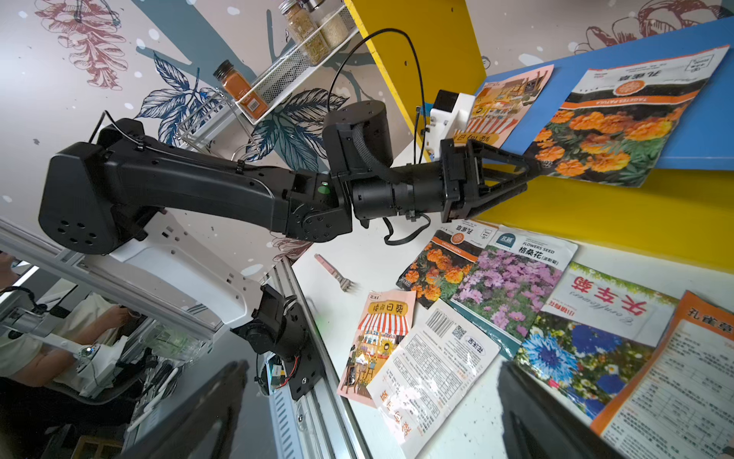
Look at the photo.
Is the gap between the fingertips and the glossy marigold-print seed packet at (602, 139) smaller than 5 inches? Reply YES or NO. -> NO
